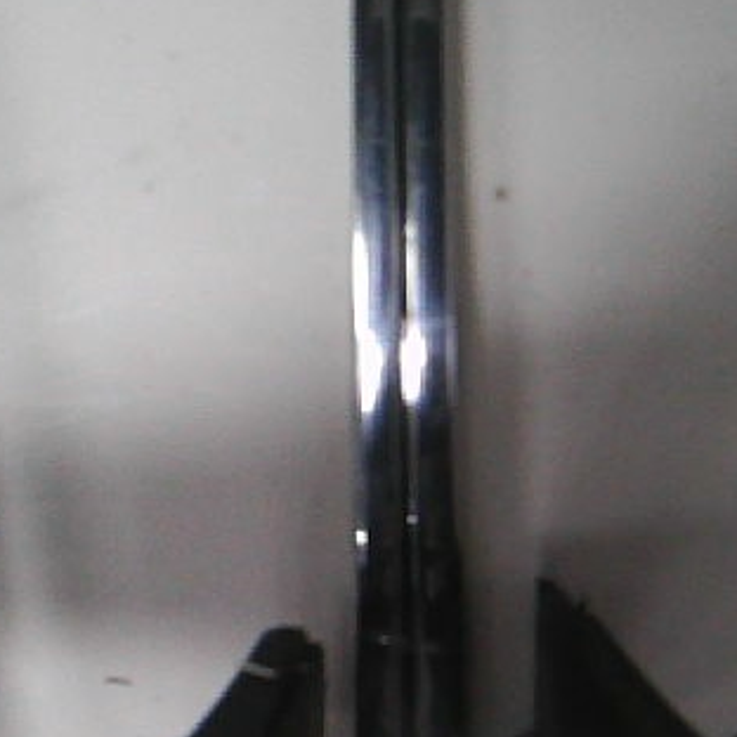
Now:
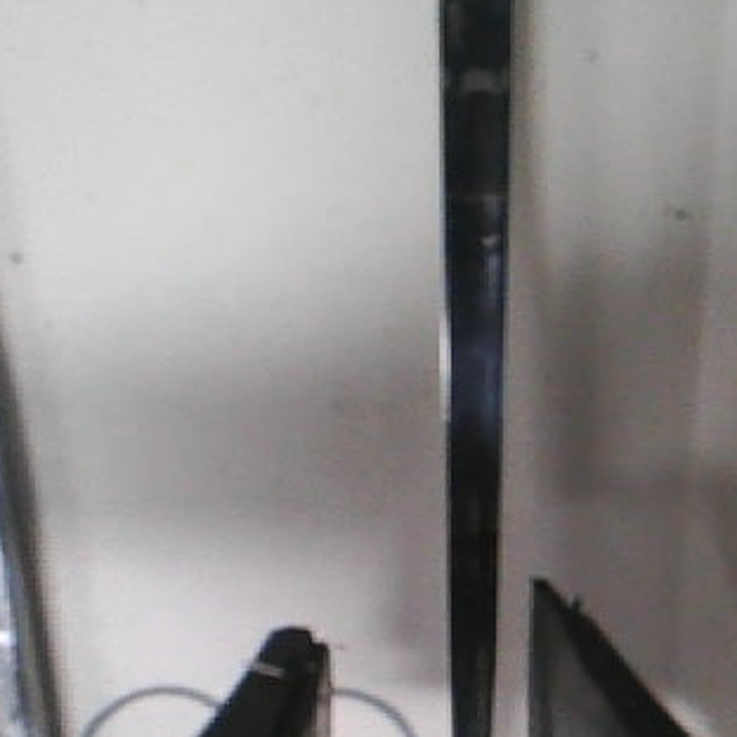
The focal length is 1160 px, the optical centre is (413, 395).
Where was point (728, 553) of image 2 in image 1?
out of view
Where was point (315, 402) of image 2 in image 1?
out of view
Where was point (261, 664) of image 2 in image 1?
on the gripper
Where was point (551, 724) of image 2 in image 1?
on the gripper
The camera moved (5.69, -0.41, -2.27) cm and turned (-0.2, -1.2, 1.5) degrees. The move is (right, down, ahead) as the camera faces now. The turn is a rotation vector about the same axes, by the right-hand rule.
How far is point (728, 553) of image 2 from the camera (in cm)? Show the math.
In image 1: out of view, so can't triangulate
Depth by eye ≈ 14.0 cm
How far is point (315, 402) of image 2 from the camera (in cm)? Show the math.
In image 1: out of view, so can't triangulate
Depth by eye ≈ 13.8 cm
